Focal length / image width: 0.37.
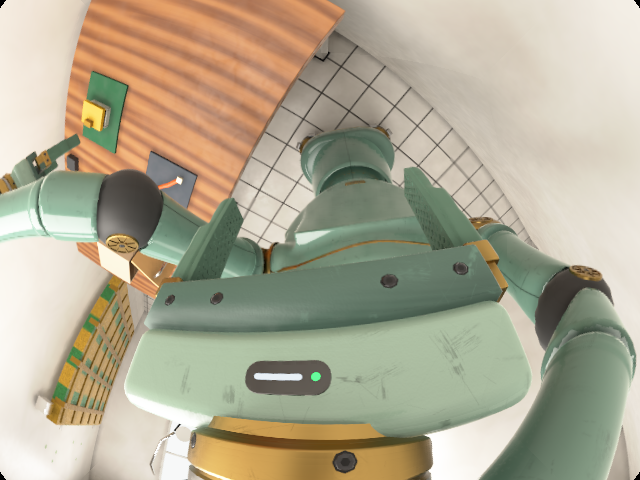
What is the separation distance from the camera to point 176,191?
1.745ft

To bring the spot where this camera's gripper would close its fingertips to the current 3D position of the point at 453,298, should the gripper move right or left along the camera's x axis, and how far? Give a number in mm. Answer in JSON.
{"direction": "right", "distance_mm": 34}

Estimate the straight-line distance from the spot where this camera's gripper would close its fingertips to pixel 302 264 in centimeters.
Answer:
27.1

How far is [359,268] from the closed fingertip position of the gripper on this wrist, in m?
0.093

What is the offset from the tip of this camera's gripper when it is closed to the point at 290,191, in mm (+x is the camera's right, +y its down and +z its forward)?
(-187, -280, 1338)

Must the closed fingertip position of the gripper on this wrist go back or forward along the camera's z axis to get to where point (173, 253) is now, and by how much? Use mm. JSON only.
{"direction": "forward", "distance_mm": 100}

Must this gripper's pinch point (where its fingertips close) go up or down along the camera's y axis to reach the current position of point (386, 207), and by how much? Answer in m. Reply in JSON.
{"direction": "up", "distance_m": 0.040}

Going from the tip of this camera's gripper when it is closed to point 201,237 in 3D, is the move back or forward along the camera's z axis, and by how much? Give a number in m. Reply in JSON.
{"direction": "back", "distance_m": 0.031}

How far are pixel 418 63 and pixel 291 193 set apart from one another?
107.7 centimetres

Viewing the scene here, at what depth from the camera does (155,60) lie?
323 millimetres

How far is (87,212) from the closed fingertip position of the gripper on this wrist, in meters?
0.223

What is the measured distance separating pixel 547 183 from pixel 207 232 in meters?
0.839

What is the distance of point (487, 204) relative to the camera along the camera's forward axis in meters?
1.471

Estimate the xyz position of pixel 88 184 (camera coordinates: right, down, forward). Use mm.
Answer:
(-229, -55, 152)

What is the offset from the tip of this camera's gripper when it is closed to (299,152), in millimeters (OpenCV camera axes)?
(-118, -480, 1170)

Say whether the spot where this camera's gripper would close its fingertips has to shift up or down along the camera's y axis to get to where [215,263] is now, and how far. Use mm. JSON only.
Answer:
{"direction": "down", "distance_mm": 42}

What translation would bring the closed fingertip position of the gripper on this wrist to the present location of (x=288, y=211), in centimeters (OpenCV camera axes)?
(-21.1, -16.2, 143.6)

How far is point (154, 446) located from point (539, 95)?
3786mm

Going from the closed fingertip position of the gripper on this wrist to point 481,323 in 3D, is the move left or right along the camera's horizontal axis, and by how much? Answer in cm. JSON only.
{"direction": "right", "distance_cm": 3.8}

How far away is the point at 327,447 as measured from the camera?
0.028 metres
